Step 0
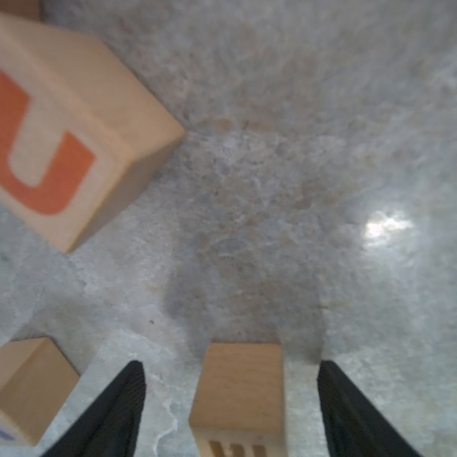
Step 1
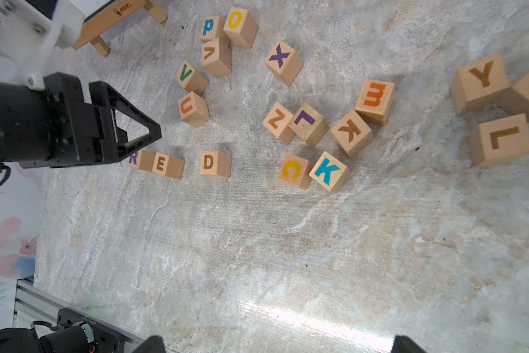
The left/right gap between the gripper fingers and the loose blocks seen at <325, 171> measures 0.043 m right.
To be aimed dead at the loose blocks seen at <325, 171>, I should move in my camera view up.
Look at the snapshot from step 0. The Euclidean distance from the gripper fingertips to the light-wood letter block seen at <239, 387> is 0.008 m.
